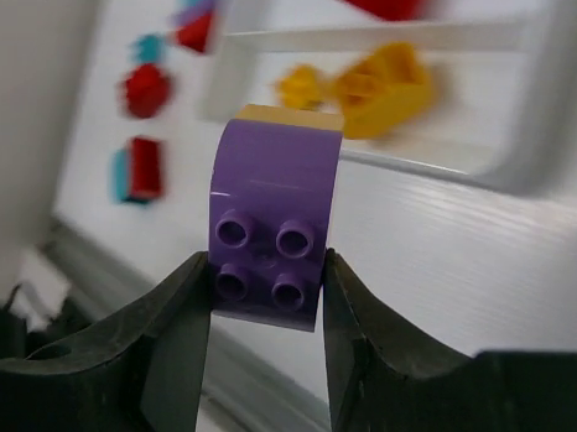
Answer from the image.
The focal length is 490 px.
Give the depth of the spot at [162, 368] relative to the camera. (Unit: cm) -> Maybe 8.7 cm.
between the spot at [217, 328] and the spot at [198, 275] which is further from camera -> The spot at [217, 328] is further away.
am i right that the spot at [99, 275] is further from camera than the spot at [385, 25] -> Yes.
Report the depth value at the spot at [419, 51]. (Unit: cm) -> I'd estimate 30.2 cm.
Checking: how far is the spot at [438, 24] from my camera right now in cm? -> It's 26.4 cm away.
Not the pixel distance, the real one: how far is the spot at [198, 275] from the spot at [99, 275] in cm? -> About 51.5 cm, straight-line.
